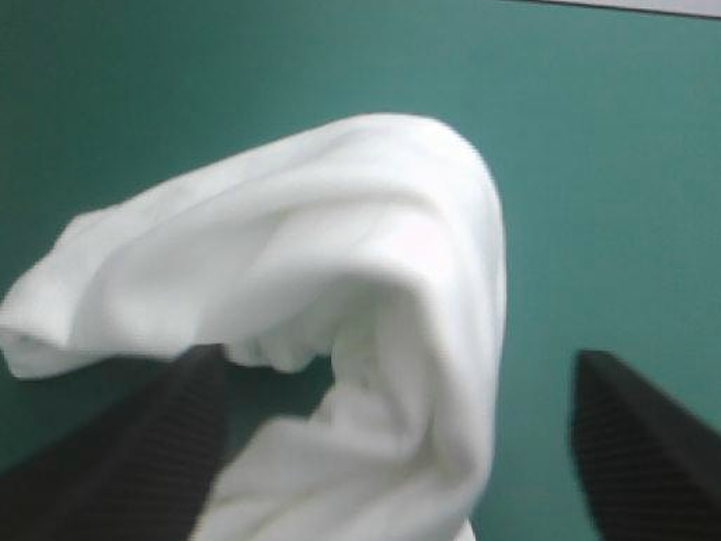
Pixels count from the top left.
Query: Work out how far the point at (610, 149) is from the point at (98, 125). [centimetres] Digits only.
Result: 17.7
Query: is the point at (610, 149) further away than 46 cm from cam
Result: No
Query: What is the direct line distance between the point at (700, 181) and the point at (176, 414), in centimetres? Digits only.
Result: 20.2
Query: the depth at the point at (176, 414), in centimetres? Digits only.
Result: 10.1
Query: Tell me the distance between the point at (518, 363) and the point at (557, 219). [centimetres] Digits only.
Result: 5.1
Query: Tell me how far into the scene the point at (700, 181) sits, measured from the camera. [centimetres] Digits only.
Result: 23.4
